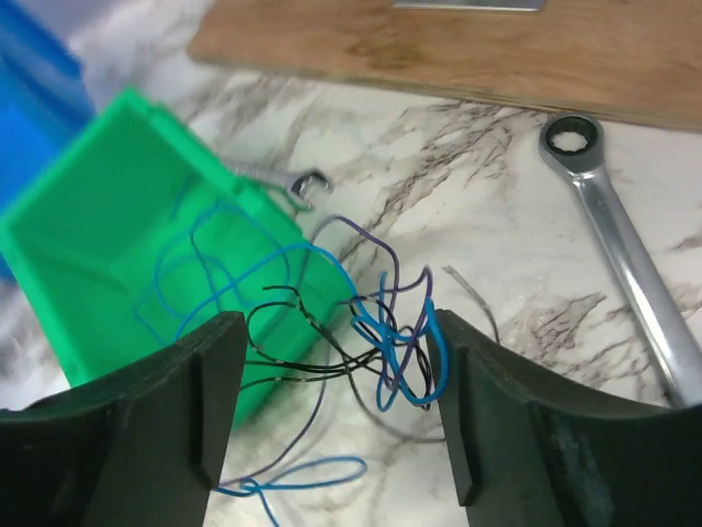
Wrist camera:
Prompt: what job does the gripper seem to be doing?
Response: picking up or sorting loose wires

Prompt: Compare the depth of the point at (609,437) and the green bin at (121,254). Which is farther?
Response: the green bin at (121,254)

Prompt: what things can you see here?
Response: wires, green bin, two wrenches, wooden board, something blue

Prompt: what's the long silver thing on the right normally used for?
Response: it's used for tightening or loosening nuts and bolts.

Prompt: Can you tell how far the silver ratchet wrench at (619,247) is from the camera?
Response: 20.9cm

